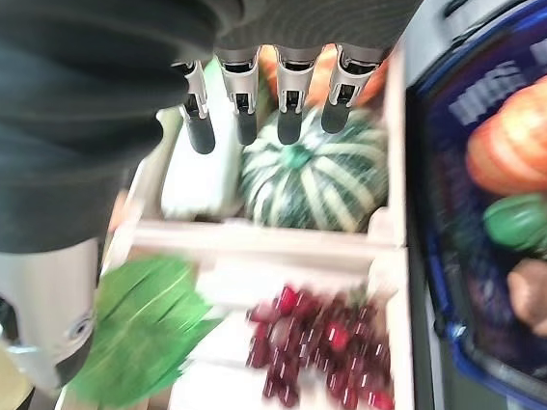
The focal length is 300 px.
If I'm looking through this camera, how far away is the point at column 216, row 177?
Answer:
18.4 in.
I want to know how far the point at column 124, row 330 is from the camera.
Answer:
7.4 in.
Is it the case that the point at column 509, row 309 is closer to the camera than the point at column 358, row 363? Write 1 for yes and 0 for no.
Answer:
0
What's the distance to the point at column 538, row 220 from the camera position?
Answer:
18.4 in.
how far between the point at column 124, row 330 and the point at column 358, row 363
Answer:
11.6 in.
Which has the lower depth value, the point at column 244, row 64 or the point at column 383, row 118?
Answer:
The point at column 244, row 64.
